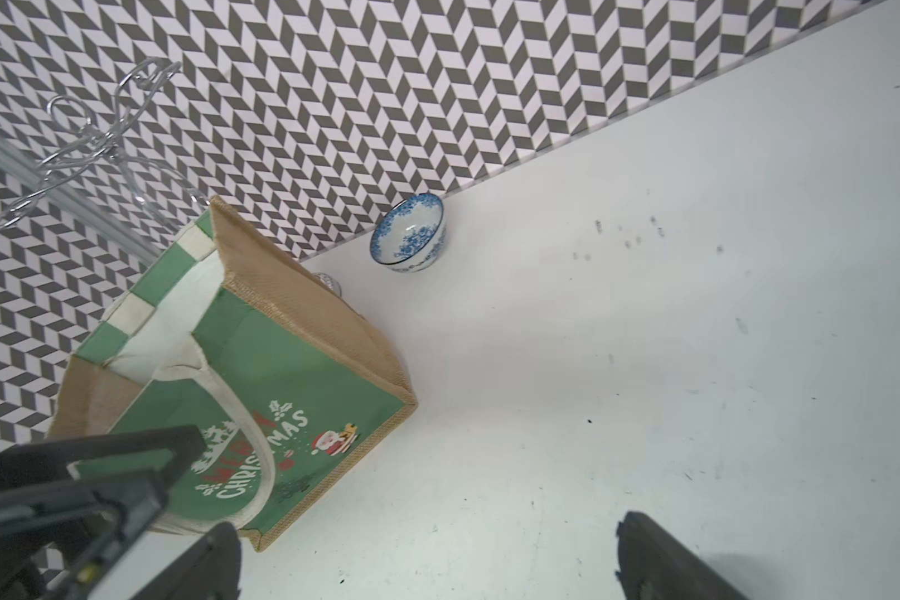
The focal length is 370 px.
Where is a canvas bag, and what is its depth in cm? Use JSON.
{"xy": [231, 349], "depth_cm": 29.6}
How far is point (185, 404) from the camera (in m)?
0.287
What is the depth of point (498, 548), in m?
0.310
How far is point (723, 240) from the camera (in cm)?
34.8
